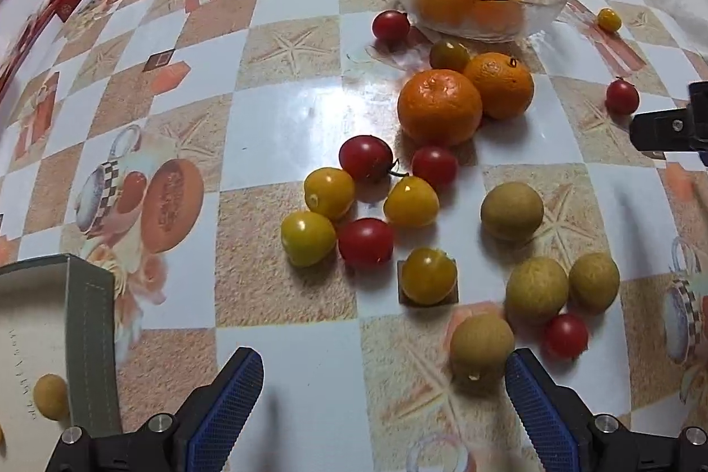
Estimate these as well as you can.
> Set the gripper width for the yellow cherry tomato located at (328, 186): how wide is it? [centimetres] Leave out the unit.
2.2
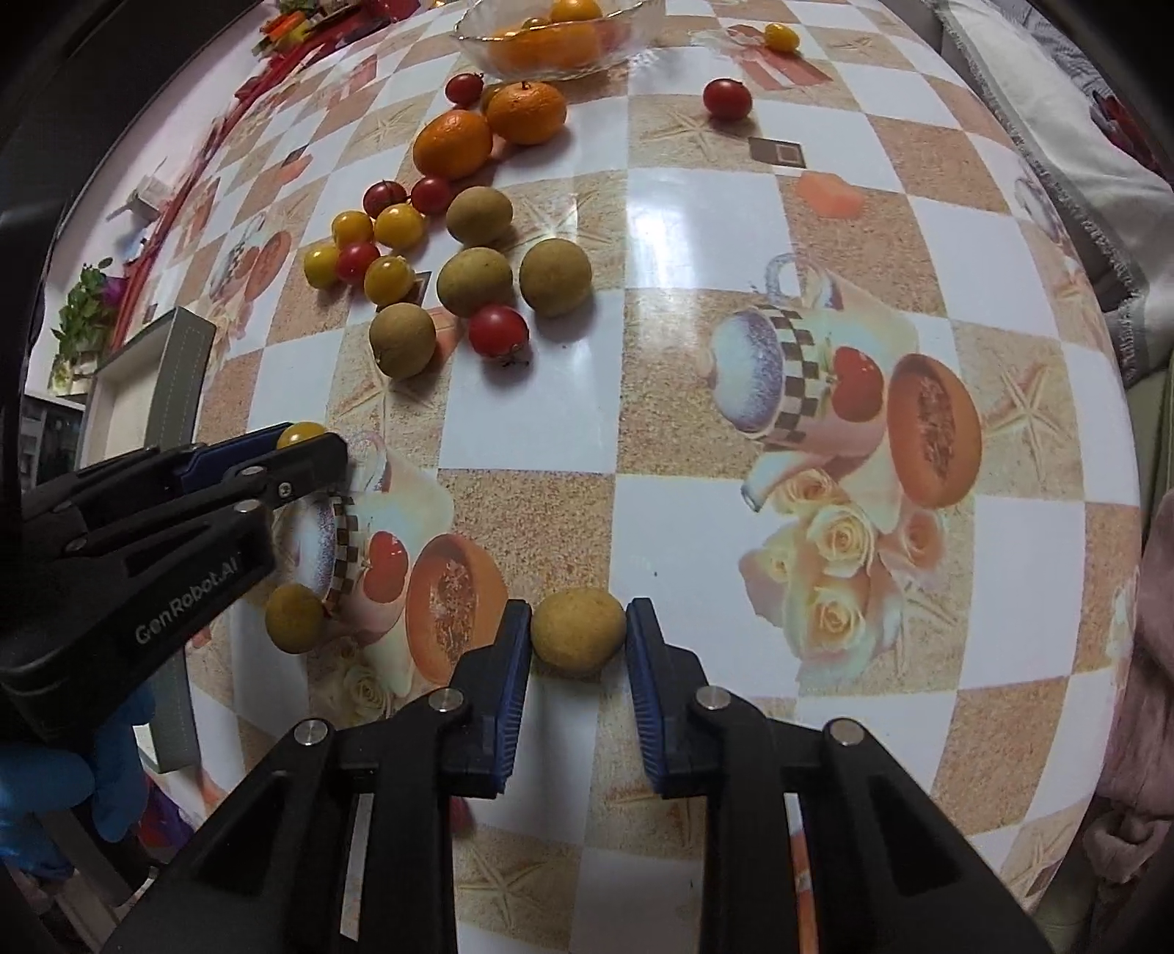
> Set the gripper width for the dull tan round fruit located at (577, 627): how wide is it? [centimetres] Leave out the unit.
2.3
